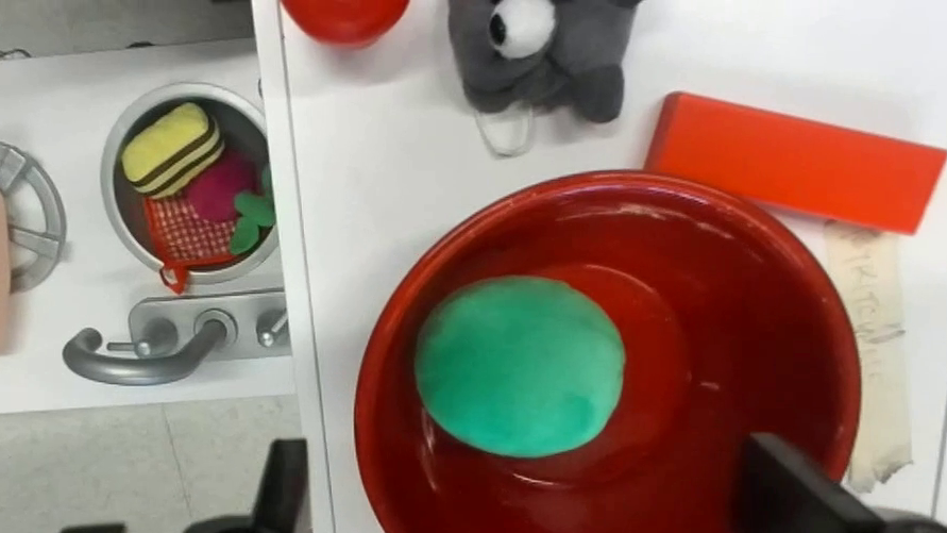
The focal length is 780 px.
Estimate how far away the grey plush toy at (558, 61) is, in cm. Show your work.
Actual size ≈ 5.2 cm
Edge pixels: (456, 61), (621, 61)
Apparent size = 621 - 456 = 165 px
Distance from the camera = focal length * actual size / apparent size = 780 * 5.2 / 165 = 24.6 cm
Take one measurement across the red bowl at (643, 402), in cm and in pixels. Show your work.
Actual size ≈ 15.5 cm
Edge pixels: (356, 402), (858, 402)
Apparent size = 858 - 356 = 502 px
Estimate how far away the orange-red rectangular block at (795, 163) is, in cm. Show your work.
Actual size ≈ 9.5 cm
Edge pixels: (656, 133), (931, 194)
Apparent size = sqrt((931 - 656)^2 + (194 - 133)^2) = 282 px
Distance from the camera = focal length * actual size / apparent size = 780 * 9.5 / 282 = 26.3 cm
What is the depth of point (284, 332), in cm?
65.7
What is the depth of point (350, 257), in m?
0.291
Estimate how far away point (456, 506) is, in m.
0.277
